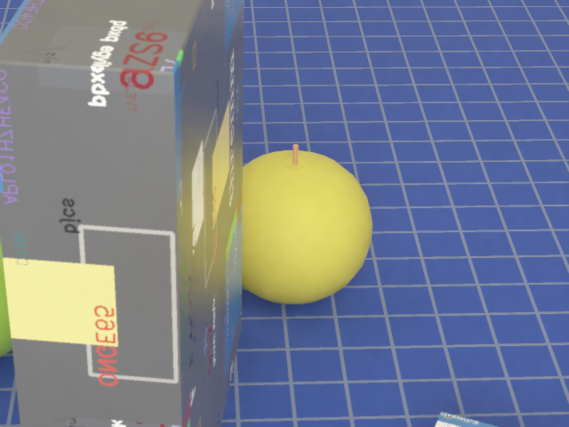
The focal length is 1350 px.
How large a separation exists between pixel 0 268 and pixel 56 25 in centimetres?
20.7

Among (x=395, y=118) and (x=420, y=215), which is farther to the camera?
(x=395, y=118)

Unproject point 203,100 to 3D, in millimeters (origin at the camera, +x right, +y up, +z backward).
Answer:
(-28, 39, -470)

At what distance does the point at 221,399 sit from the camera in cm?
59.9

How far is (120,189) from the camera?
0.427m

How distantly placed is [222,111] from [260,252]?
5.16 inches

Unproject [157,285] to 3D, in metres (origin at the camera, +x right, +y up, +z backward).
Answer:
(-0.042, -0.024, -0.445)

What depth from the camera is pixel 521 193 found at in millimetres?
782

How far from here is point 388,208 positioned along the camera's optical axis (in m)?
0.764

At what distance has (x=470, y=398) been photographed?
0.625m

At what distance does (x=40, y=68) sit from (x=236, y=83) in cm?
16.7

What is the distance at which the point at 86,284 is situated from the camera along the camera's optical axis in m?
0.448

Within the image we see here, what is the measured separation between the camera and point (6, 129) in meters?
0.419

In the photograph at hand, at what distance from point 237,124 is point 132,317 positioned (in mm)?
152

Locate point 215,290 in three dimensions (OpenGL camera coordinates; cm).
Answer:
(-2.8, -3.1, -54.6)

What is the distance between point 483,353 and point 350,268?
76mm

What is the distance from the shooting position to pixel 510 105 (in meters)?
0.876

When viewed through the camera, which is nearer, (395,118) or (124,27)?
(124,27)

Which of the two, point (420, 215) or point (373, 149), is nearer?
point (420, 215)

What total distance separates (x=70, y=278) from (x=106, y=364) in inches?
1.43

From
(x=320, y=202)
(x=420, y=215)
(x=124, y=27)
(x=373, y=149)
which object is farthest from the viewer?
(x=373, y=149)

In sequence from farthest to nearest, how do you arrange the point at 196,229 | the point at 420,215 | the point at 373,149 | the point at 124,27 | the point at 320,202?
the point at 373,149 → the point at 420,215 → the point at 320,202 → the point at 196,229 → the point at 124,27

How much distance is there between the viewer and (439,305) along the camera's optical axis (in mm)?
686
